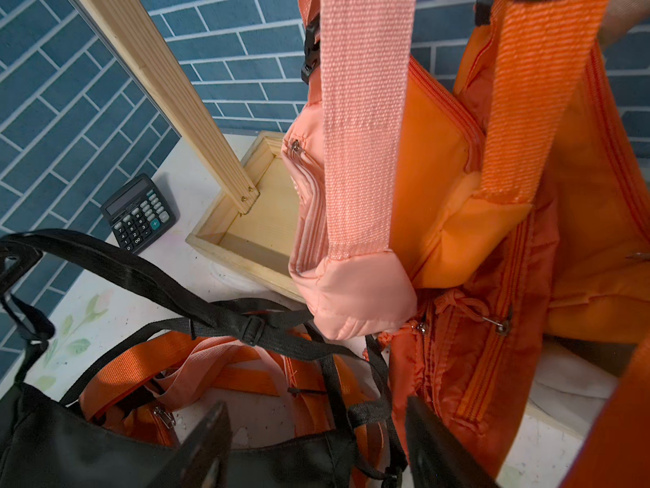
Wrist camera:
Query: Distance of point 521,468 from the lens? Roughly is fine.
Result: 0.25 m.
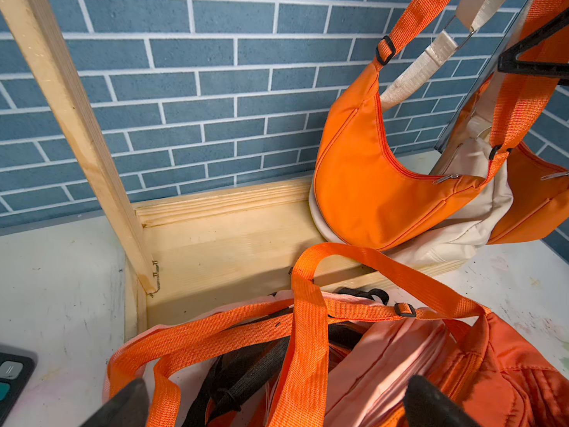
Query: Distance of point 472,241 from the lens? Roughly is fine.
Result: 0.37 m.
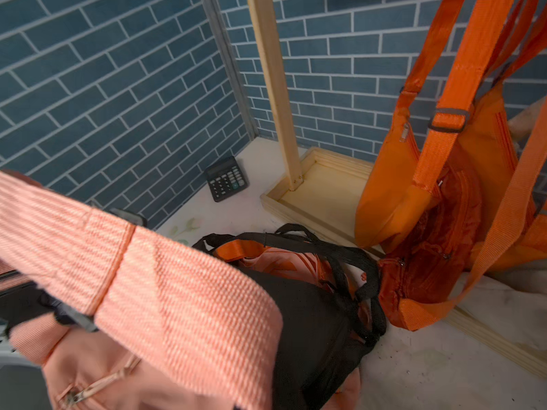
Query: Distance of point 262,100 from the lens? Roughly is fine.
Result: 0.84 m.
